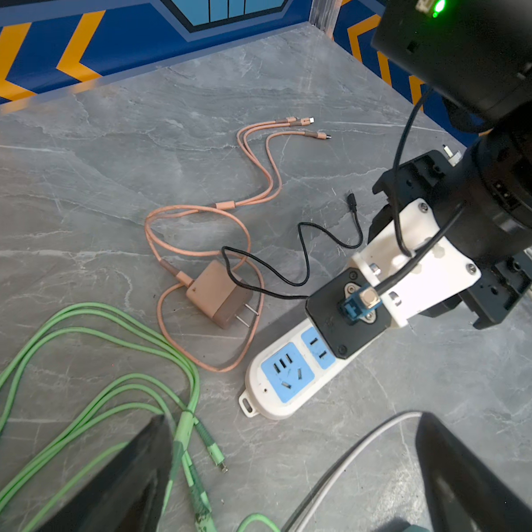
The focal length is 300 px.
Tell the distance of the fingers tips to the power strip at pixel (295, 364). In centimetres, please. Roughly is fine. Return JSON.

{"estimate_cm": 15}

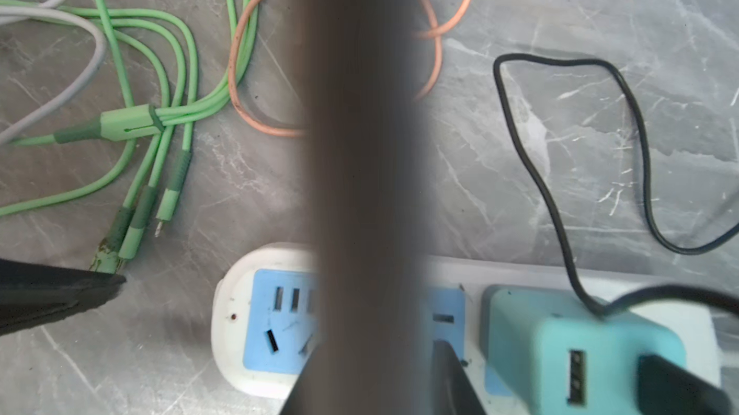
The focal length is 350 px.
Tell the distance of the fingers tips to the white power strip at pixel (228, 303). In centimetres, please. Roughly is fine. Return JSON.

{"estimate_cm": 7}

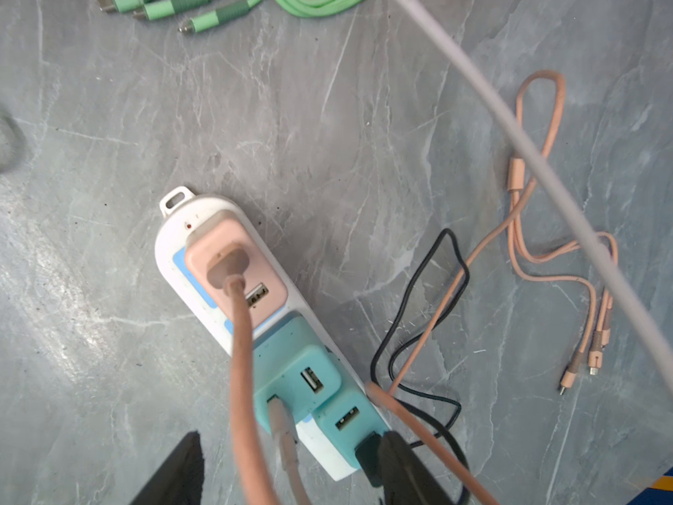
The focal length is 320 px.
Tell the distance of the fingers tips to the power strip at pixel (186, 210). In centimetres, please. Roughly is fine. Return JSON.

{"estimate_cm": 11}

